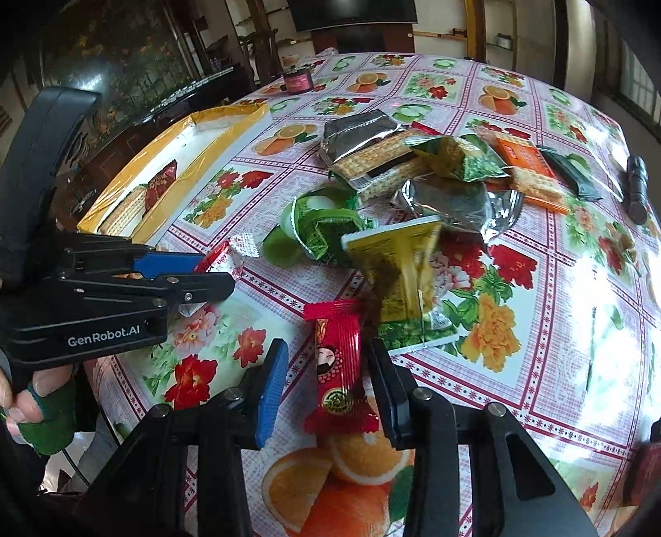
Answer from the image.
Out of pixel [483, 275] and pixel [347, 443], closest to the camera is pixel [347, 443].
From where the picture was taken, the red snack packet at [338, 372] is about 11 cm away.
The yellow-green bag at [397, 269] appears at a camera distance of 11 cm.
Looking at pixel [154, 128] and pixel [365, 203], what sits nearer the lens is pixel [365, 203].
